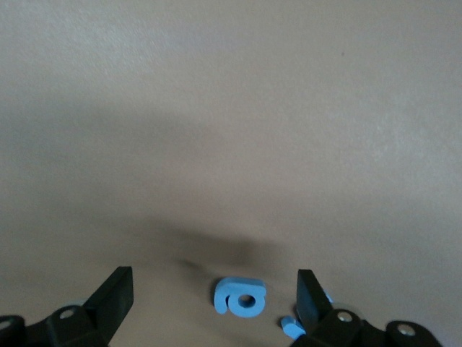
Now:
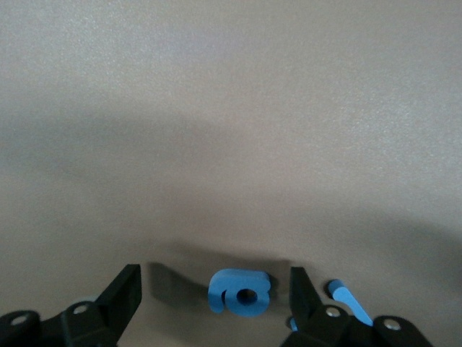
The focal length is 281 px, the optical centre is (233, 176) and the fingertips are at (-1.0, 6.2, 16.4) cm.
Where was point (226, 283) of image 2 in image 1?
[229, 290]
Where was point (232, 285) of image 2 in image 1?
[234, 292]
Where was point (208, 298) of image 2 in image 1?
[214, 301]
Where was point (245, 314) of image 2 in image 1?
[245, 314]
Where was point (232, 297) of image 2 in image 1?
[234, 301]
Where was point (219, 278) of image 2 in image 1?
[223, 286]
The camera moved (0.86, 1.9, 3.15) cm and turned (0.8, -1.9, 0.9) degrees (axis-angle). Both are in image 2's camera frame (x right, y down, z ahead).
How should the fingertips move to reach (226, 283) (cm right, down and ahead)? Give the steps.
Match in image 1: (229, 290)
Lens distortion: small
With the camera's turn undone = (229, 290) rotated by (-0.8, 1.9, -0.9) degrees = (240, 295)
Shift in x = 240 - 226 = 14 px
Pixels from centre = 240 - 233 = 7 px
Depth = (focal length × move right - pixels from centre × move ahead) / shift = (281 × 0.86 - 7 × 3.15) / 14 = (241.66 - 22.05) / 14 = 219.61 / 14 = 15.7 cm
Right of the camera = (x - centre x) × depth / focal length = (226 - 233) × 15.7 / 281 = -0.4 cm
Down from the camera = (y - centre y) × depth / focal length = (283 - 176) × 15.7 / 281 = 6.0 cm
From the fingertips = (right, down, depth) - fingertips = (-0.4, 6.0, 15.7) - (-1.0, 6.2, 16.4) = (0.6, -0.2, -0.7) cm
Between the fingers? yes
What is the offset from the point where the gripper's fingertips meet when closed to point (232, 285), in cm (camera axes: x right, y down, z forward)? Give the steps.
Match in image 1: (234, 292)
Lens distortion: small
With the camera's turn undone = (234, 292) rotated by (-0.8, 1.9, -0.9) degrees = (245, 297)
Shift in x = 245 - 232 = 13 px
Pixels from centre = 245 - 233 = 12 px
Depth = (focal length × move right - pixels from centre × move ahead) / shift = (281 × 0.86 - 12 × 3.15) / 13 = (241.66 - 37.8) / 13 = 203.86 / 13 = 15.7 cm
Right of the camera = (x - centre x) × depth / focal length = (232 - 233) × 15.7 / 281 = -0.1 cm
Down from the camera = (y - centre y) × depth / focal length = (285 - 176) × 15.7 / 281 = 6.1 cm
From the fingertips = (right, down, depth) - fingertips = (-0.1, 6.1, 15.7) - (-1.0, 6.2, 16.4) = (0.9, -0.1, -0.7) cm
Between the fingers? yes
